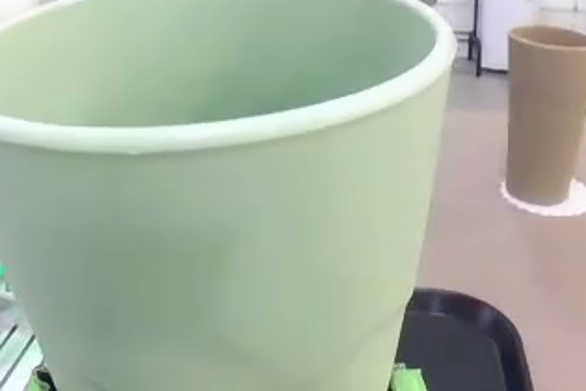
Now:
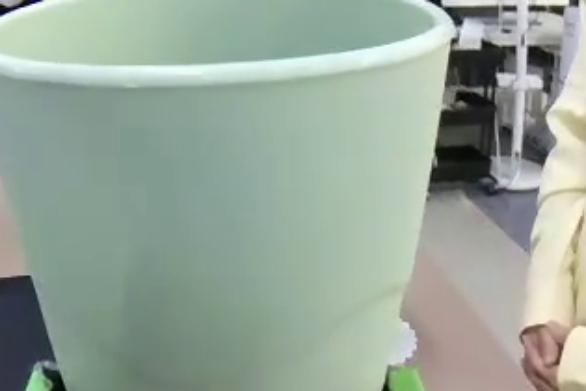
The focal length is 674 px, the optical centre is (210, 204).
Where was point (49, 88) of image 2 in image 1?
moved
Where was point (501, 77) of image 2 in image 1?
out of view
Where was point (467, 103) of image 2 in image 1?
out of view
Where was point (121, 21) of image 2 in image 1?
moved
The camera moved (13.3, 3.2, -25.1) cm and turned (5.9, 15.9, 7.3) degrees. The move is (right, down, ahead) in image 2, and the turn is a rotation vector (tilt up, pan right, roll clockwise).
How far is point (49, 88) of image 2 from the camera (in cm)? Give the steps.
In image 1: it moved, so can't triangulate
Depth ≈ 8.6 cm
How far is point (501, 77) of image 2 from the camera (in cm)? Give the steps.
In image 1: out of view, so can't triangulate
Depth ≈ 283.5 cm
